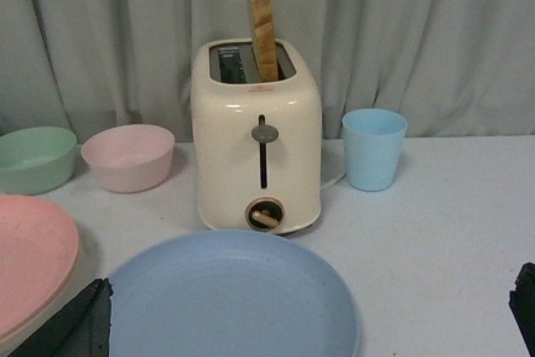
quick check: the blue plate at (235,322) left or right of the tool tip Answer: Left
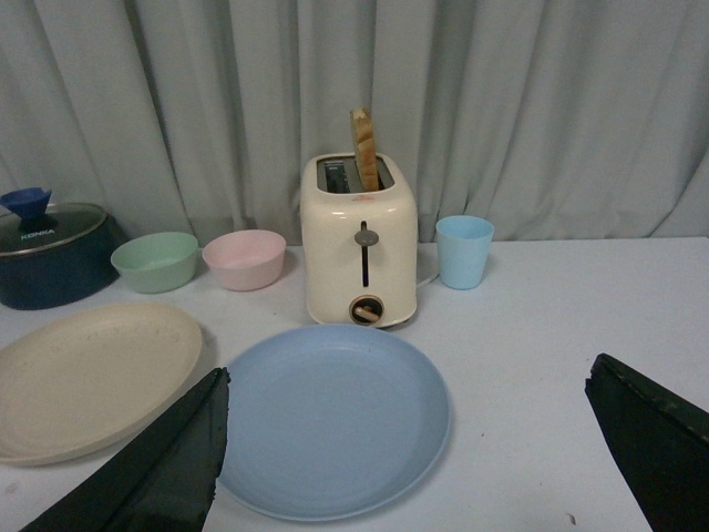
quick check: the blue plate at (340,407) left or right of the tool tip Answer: Left
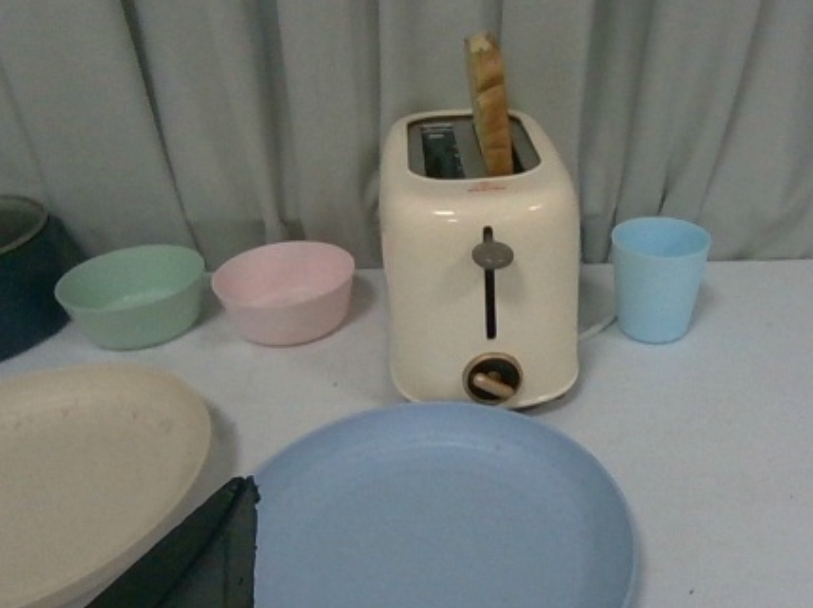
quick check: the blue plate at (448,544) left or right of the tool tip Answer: Left
